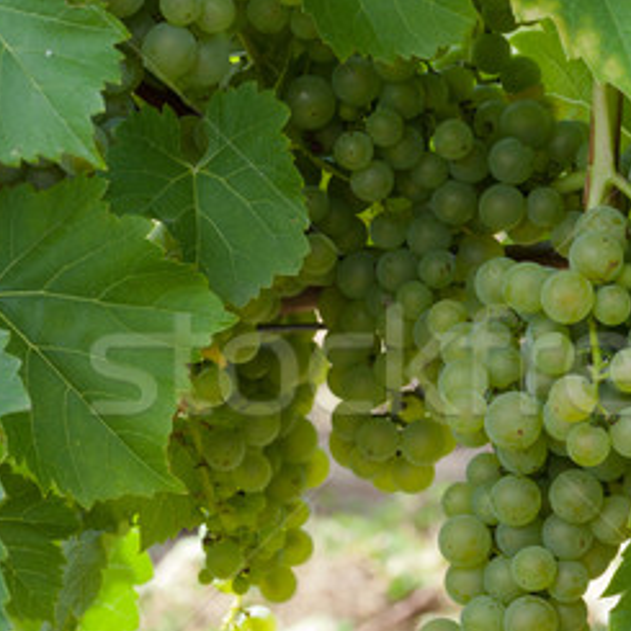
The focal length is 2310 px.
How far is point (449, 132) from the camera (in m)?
0.687
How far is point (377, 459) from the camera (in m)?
0.763
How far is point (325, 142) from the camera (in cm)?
69.8
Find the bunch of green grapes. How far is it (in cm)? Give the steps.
Position in the image: (415, 233)
Endpoints: (369, 480), (452, 68)
Span in pixels = √((452 − 369)² + (480 − 68)²) = 420 px
True span ≈ 12.8 cm
Depth = focal length × true span ÷ span in pixels = 2310 × 12.8 ÷ 420 = 70.4 cm
